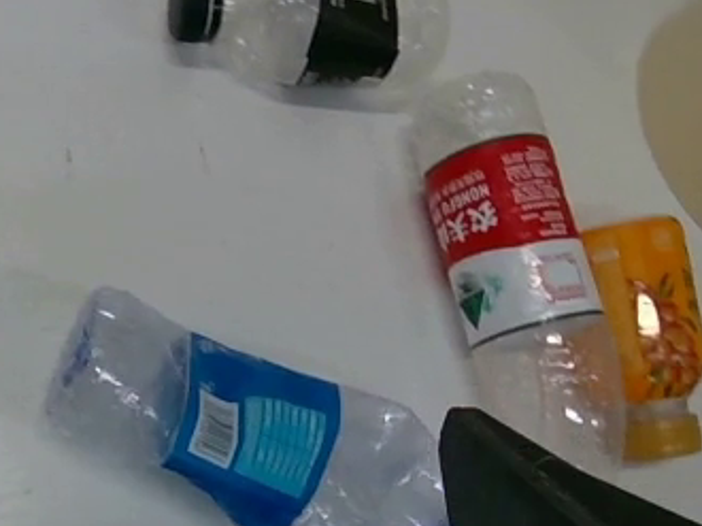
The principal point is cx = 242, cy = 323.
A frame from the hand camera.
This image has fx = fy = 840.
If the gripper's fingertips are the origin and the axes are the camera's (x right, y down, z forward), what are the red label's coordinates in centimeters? (12.1, -7.4, 23.3)
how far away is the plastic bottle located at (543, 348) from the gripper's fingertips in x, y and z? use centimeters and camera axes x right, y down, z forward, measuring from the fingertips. (14.0, -0.5, 22.3)
